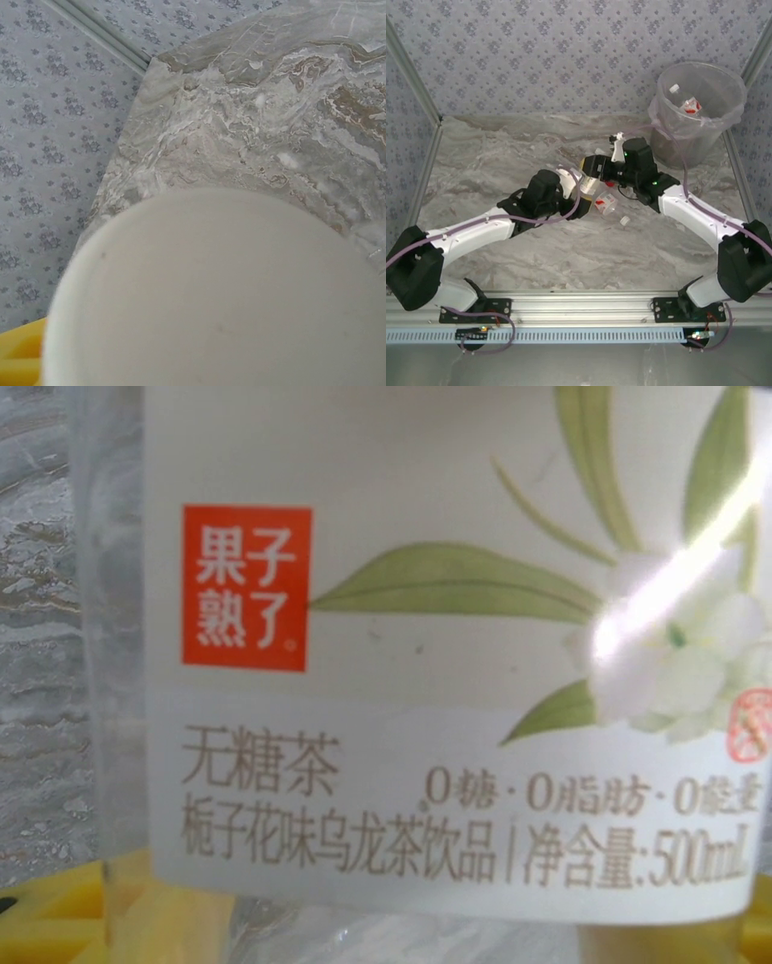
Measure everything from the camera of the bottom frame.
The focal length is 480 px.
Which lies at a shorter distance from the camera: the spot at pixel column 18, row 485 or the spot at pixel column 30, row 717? Of the spot at pixel column 18, row 485 and the spot at pixel column 30, row 717, the shallower in depth is the spot at pixel column 30, row 717.
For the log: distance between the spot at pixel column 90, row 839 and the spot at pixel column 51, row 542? The estimated distance from the spot at pixel column 51, row 542 to the spot at pixel column 90, row 839 is 19.0 cm.
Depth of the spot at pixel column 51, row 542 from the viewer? The spot at pixel column 51, row 542 sits 29.1 cm from the camera.
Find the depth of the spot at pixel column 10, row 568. The image puts the spot at pixel column 10, row 568 at a depth of 27.8 cm.
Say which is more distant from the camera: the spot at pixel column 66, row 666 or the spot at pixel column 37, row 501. As for the spot at pixel column 66, row 666 and the spot at pixel column 37, row 501, the farther away is the spot at pixel column 37, row 501.
